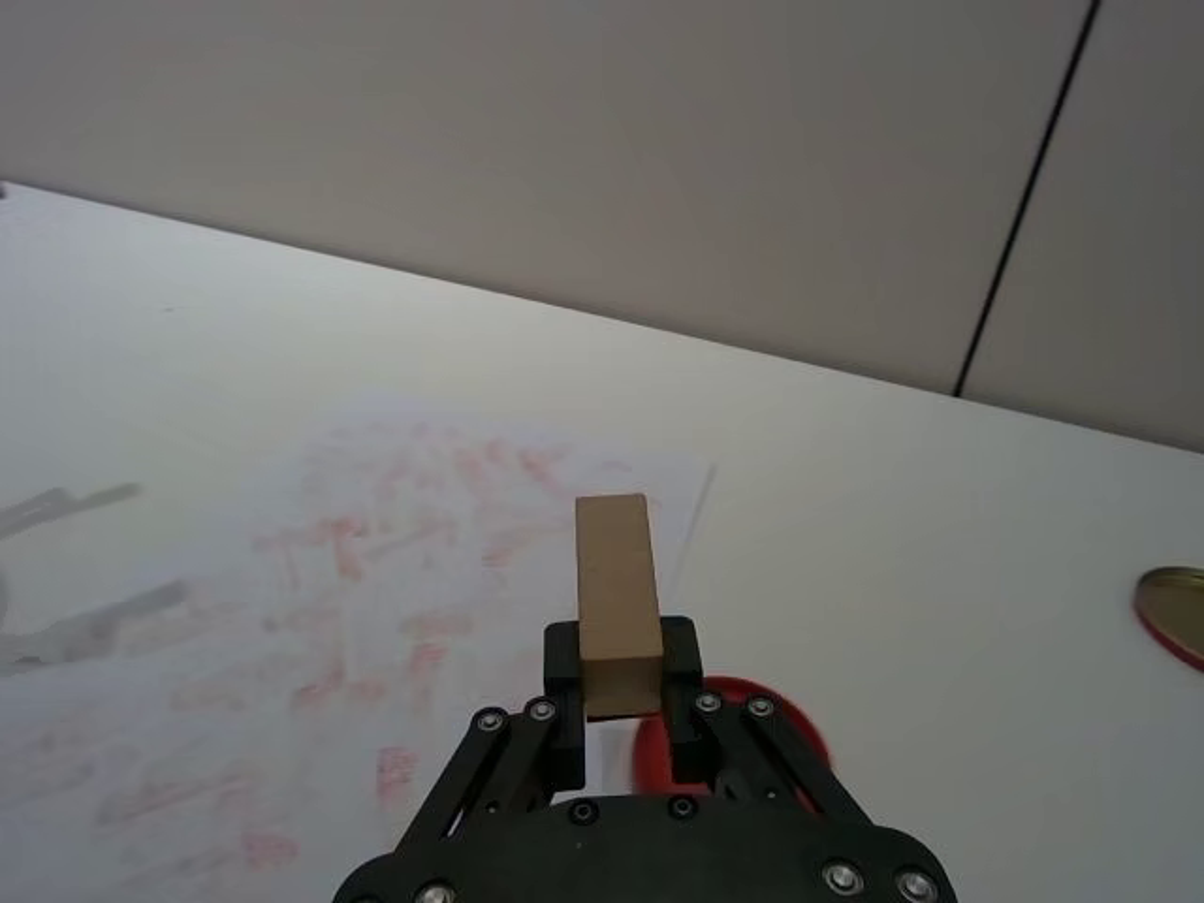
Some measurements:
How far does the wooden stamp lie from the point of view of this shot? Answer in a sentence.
By my estimate, the wooden stamp is 0.17 m from the camera.

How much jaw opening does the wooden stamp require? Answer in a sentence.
The physical width of the wooden stamp comes out to 0.02 m.

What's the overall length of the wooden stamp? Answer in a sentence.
From one end to the other, the wooden stamp is roughly 0.05 m.

